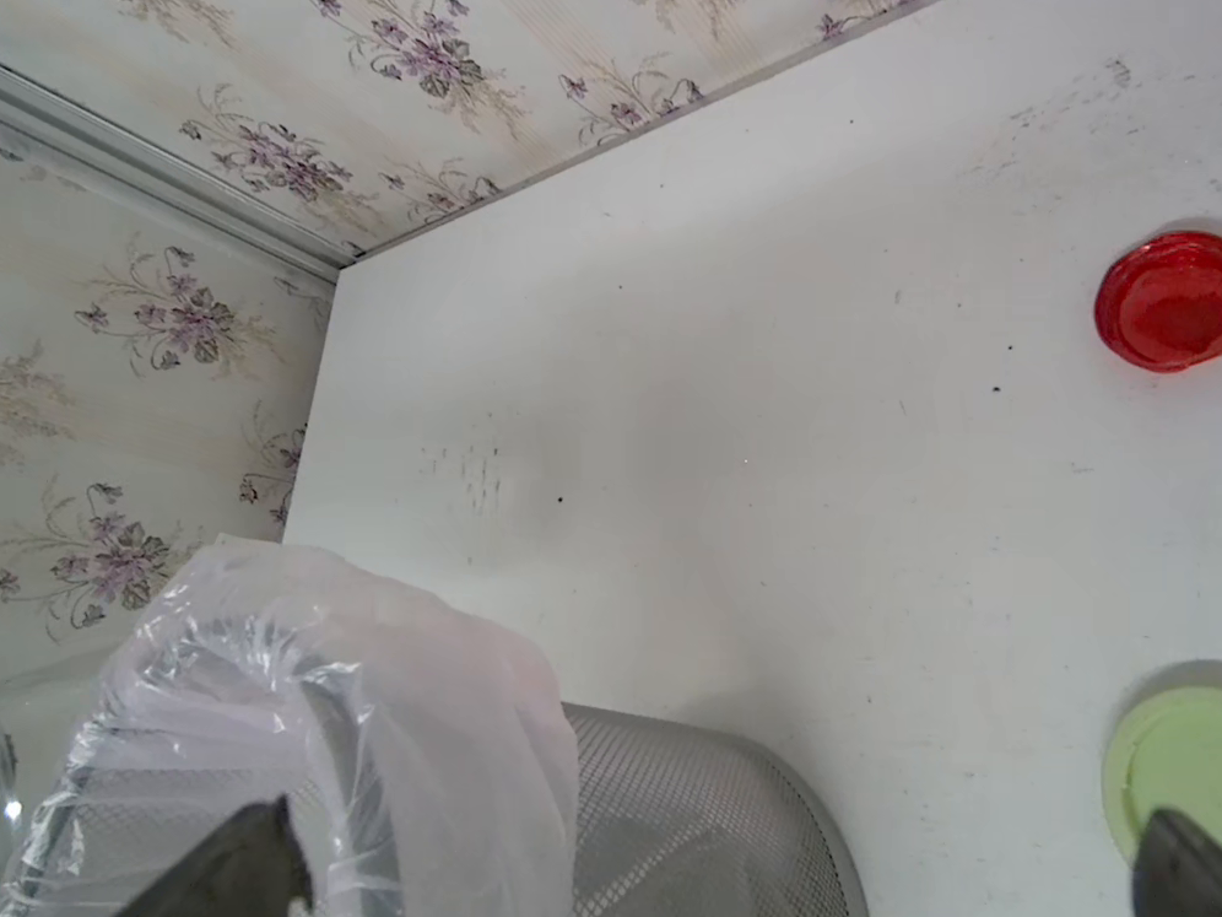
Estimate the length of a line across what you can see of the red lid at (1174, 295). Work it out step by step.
True size ≈ 5.7 cm
Opposite edges: (1148, 242), (1206, 358)
Size in pixels = √((1206 − 1148)² + (358 − 242)²) = 130 px
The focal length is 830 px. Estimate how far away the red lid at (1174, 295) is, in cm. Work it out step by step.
Distance from the camera = focal length × true size / size in pixels = 830 × 5.7 / 130 = 36.4 cm
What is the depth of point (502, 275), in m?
0.704
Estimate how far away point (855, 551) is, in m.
0.436
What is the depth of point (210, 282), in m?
0.819
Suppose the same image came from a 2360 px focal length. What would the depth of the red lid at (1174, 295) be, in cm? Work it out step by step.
Distance from the camera = focal length × true size / size in pixels = 2360 × 5.7 / 130 = 103.5 cm
